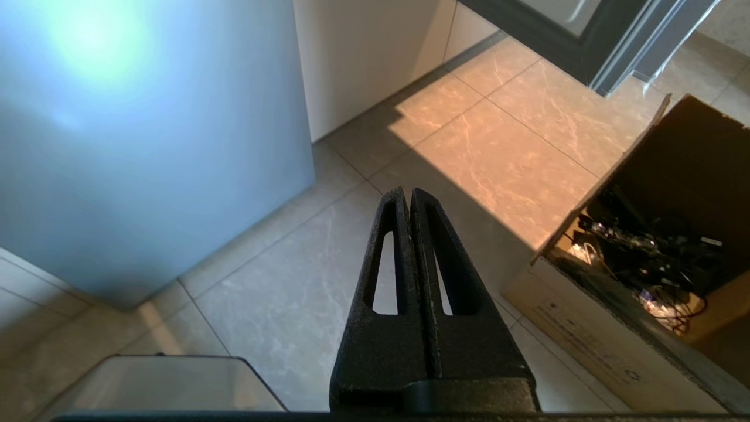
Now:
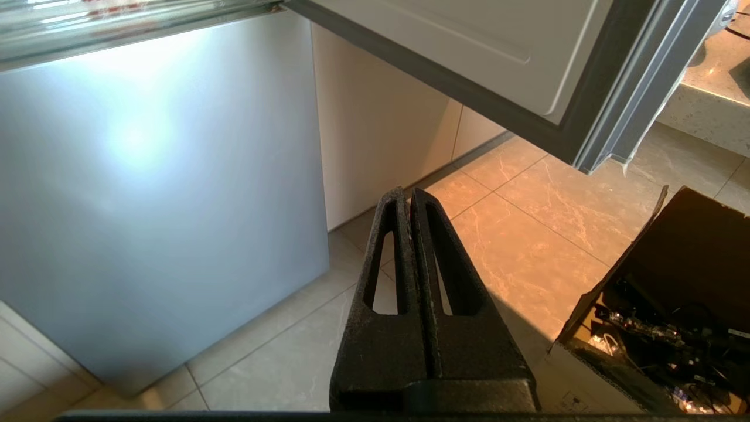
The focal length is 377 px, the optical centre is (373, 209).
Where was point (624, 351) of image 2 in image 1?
[602, 258]
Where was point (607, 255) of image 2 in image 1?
[596, 165]
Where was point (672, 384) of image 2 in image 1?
[641, 286]
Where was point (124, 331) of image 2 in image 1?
[109, 252]
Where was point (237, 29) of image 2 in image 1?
out of view
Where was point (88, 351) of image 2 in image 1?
[75, 273]
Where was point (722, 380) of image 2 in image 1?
[687, 283]
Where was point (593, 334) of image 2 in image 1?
[574, 243]
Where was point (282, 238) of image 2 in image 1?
[263, 153]
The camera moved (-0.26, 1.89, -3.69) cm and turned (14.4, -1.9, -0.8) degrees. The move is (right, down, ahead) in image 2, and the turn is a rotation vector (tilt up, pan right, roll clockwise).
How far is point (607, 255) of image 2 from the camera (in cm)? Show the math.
In image 1: (596, 165)
Lens distortion: small
With the camera's turn undone = (596, 165) rotated by (-14.4, 1.9, 0.8) degrees = (614, 264)
Shift in y = 264 - 255 = 9 px, too small to triangulate
Estimated depth ≈ 128.0 cm
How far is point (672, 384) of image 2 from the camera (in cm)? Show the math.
In image 1: (641, 286)
Lens distortion: too large to triangulate
Estimated depth ≈ 92.8 cm
